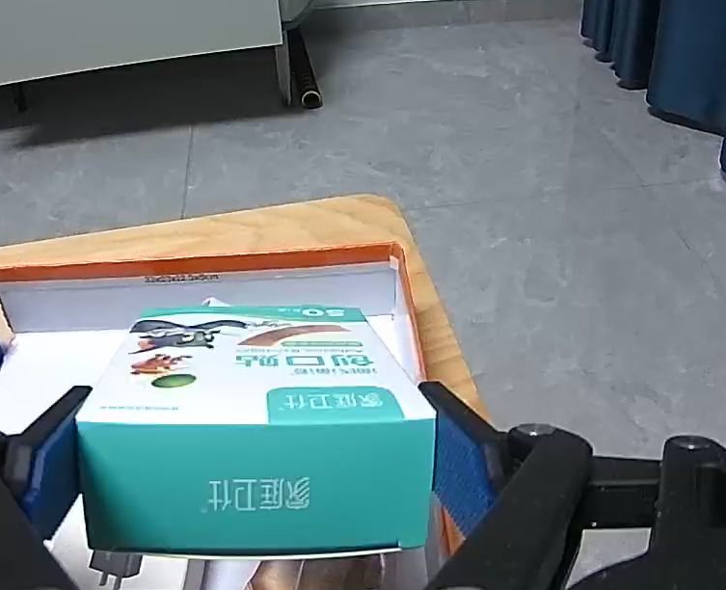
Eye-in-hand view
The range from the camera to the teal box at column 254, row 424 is 121 millimeters.
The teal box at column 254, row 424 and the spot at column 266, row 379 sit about 23 millimeters from each other.
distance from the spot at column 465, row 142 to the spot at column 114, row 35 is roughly 676 millimeters
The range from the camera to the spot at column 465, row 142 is 1326 millimeters.
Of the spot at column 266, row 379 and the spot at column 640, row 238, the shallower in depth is the spot at column 266, row 379.
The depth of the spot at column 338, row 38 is 1697 millimeters.
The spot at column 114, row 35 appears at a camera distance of 1168 millimeters.
